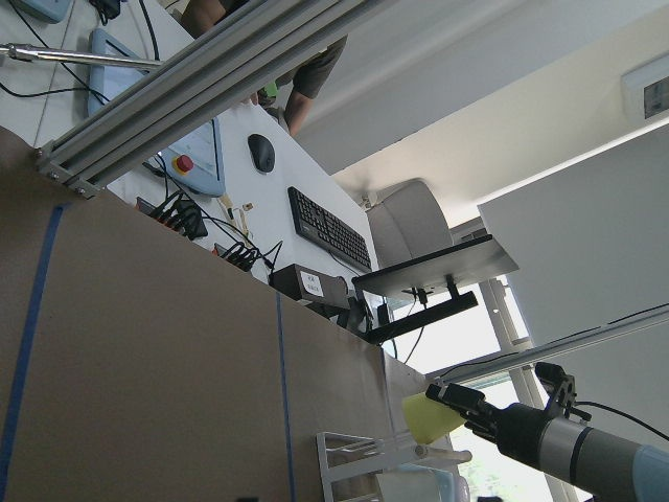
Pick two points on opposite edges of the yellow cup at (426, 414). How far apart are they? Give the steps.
Actual span ~ 6.5 cm
Edges: (407, 426), (444, 405)
Span in pixels = sqrt((444 - 407)**2 + (426 - 405)**2) = 43 px
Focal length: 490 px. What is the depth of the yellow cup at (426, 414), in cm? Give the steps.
Distance from the camera = focal length * actual span / span in pixels = 490 * 6.5 / 43 = 74.1 cm
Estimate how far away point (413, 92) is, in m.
2.308
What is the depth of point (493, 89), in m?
2.154
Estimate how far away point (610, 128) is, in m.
2.540
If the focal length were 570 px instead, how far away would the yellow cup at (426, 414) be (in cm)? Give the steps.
Distance from the camera = focal length * actual span / span in pixels = 570 * 6.5 / 43 = 86.2 cm
